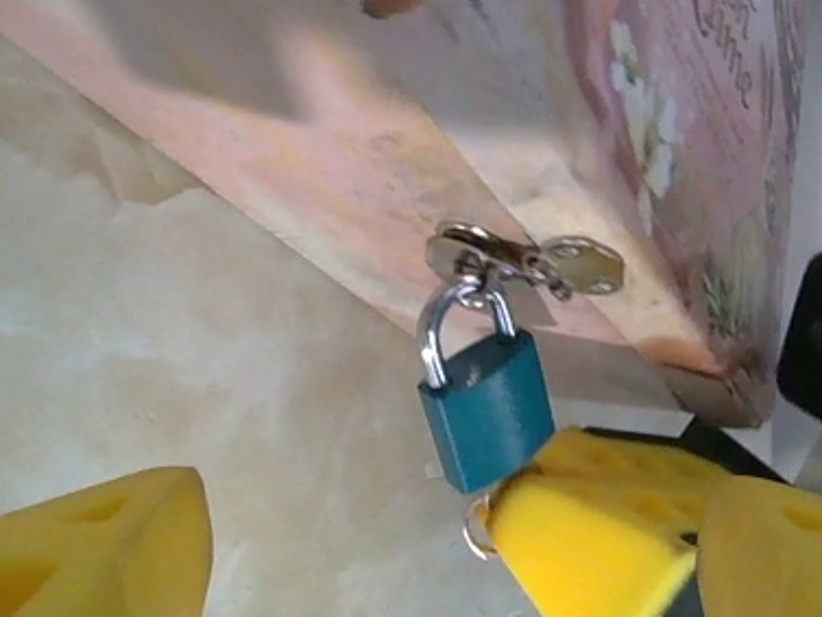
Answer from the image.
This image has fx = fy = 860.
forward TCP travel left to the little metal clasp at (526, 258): 6.4 cm
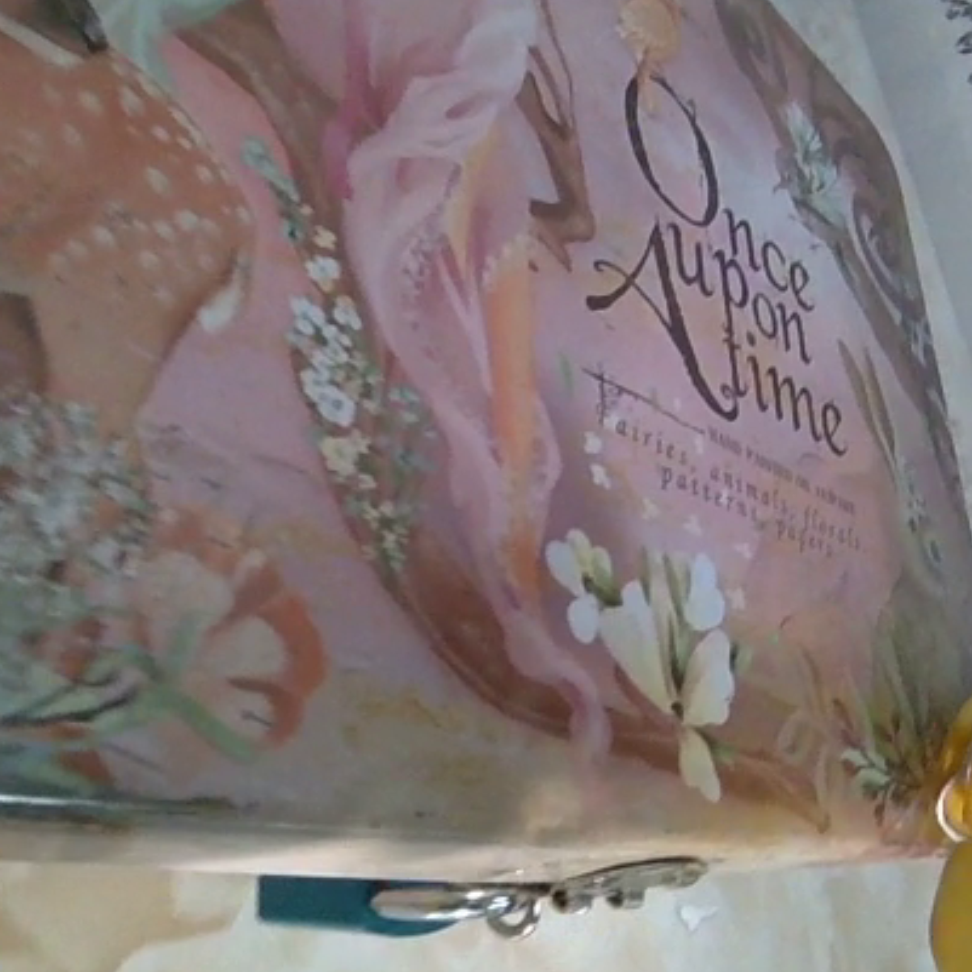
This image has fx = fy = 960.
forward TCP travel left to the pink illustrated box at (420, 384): 2.4 cm
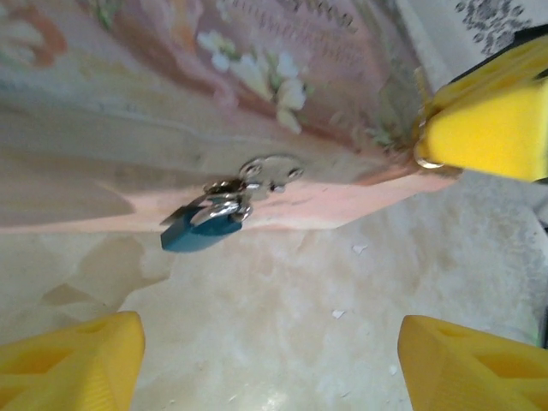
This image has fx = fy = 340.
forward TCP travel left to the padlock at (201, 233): 3.9 cm
